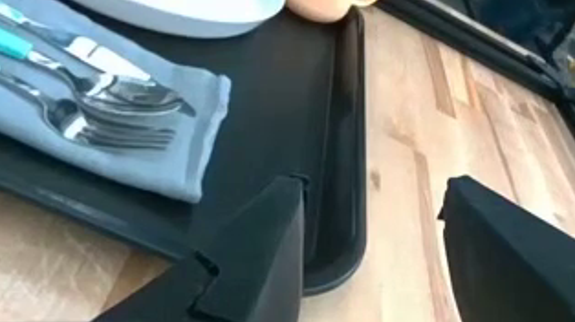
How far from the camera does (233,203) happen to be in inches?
12.84

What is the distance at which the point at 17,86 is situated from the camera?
299 millimetres

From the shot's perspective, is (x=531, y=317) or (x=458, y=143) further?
(x=458, y=143)

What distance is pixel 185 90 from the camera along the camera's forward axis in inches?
14.30

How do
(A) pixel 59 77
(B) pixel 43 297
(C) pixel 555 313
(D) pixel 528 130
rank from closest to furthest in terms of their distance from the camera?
(C) pixel 555 313, (B) pixel 43 297, (A) pixel 59 77, (D) pixel 528 130

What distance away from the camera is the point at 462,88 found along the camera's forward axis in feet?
2.075

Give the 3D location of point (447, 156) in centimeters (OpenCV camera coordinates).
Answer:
(13.4, -0.4, 49.2)

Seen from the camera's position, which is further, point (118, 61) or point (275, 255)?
point (118, 61)

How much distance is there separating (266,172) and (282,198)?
265mm

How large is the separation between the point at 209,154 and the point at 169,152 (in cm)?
2.4

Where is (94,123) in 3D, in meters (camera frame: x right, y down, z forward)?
(-0.098, -0.020, 0.312)

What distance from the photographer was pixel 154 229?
288 mm

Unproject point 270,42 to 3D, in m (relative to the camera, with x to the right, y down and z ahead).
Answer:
(-0.014, -0.099, 0.492)

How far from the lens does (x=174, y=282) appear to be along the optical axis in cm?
6.9

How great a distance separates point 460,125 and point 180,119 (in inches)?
12.02

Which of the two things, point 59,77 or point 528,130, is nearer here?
point 59,77

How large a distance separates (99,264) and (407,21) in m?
0.558

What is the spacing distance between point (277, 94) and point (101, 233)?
20.8cm

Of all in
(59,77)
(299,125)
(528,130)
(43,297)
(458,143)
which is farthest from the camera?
(528,130)

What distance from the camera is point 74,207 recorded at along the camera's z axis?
0.255m

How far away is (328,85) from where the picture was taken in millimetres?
482

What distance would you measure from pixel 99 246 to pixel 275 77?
0.222 m

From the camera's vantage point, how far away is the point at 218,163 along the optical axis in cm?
34.6
